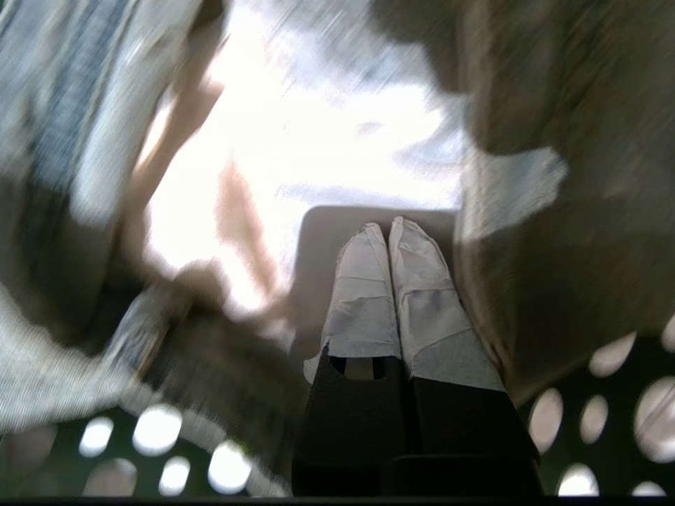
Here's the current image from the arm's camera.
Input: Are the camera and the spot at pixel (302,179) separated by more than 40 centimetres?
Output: No.
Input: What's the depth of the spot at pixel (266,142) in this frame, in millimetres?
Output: About 159 millimetres.
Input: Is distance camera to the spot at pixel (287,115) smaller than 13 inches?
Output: Yes.
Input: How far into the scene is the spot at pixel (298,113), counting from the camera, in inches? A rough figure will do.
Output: About 6 inches.
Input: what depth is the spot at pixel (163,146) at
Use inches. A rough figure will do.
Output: About 6 inches.
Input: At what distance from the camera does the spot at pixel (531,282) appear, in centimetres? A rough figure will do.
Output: About 14 centimetres.
